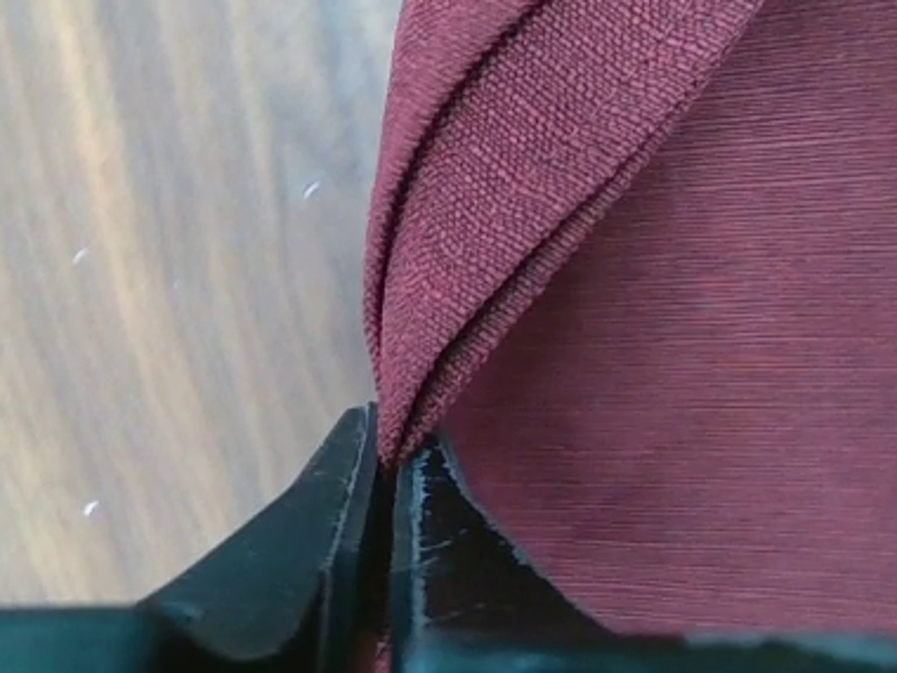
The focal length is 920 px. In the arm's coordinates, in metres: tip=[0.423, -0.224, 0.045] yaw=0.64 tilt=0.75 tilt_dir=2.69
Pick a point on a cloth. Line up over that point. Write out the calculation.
Cloth: at (775, 270)
Where the gripper would land: (444, 399)
Offset right in the picture: about 0.055 m
Offset up in the picture: about 0.027 m
Picture right, in the arm's axes = (cos(yaw), sin(yaw)) = (cos(0.64), sin(0.64)) = (0.802, 0.597)
Picture up, in the arm's axes = (-sin(yaw), cos(yaw)) = (-0.597, 0.802)
Move = offset right * picture right + offset up * picture up = 0.055 * (0.802, 0.597) + 0.027 * (-0.597, 0.802) = (0.028, 0.054) m
Target = tip + move = (0.423, -0.224) + (0.028, 0.054) = (0.451, -0.170) m
Length of the move = sqrt(0.028^2 + 0.054^2) = 0.061 m
Lined up already (within 0.02 m)? 0.061 >= 0.02, so no
